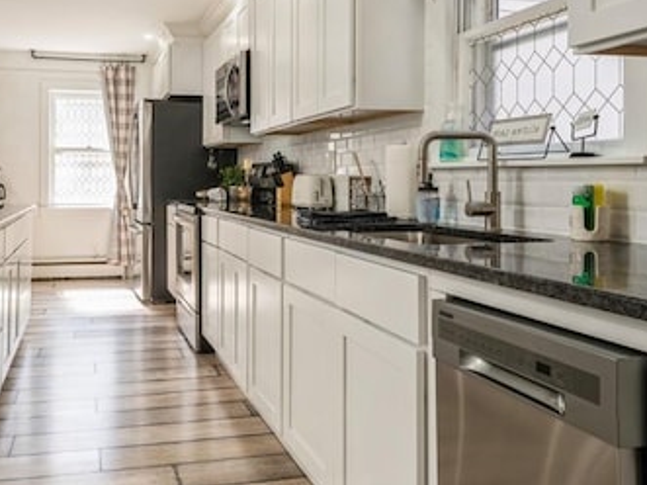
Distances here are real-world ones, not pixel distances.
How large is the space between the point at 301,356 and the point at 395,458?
2.26 ft

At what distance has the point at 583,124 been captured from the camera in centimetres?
190

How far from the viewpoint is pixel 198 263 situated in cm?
400

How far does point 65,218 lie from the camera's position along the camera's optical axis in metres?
6.82

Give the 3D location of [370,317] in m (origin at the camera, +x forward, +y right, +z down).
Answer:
(1.69, 0.11, 0.19)

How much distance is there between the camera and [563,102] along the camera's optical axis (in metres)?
2.09

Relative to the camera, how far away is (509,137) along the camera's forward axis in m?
2.18

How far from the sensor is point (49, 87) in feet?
22.0

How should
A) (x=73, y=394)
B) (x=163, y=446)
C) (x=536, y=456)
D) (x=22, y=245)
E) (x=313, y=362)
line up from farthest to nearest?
(x=22, y=245), (x=73, y=394), (x=163, y=446), (x=313, y=362), (x=536, y=456)

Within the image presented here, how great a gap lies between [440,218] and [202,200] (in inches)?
108

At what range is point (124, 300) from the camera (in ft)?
18.6

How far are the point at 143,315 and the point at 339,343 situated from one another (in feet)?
11.4

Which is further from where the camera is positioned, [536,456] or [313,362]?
[313,362]

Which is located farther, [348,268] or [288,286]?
[288,286]

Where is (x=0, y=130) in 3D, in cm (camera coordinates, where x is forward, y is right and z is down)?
(654, -353, -123)

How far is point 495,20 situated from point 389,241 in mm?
1098

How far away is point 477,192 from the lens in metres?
2.36

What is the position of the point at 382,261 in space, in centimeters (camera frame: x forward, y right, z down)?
(164, 14, 4)

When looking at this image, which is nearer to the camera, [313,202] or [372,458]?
[372,458]

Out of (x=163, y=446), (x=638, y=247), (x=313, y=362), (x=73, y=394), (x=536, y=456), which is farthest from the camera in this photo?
(x=73, y=394)

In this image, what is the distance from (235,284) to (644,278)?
2177mm

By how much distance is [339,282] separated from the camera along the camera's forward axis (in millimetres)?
1877

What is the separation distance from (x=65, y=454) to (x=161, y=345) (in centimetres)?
173
